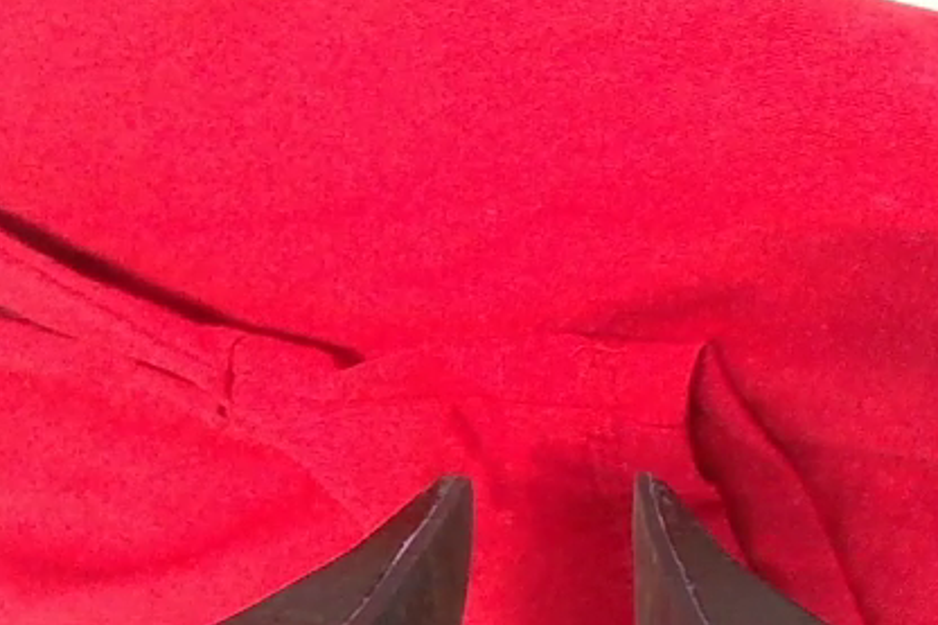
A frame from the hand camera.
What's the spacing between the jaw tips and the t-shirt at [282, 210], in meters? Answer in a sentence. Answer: The t-shirt at [282, 210] is located 0.096 m from the end effector's fingertips.
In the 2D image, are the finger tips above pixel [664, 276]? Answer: No.
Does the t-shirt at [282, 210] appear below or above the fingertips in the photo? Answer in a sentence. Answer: The t-shirt at [282, 210] appears above the fingertips in the photo.
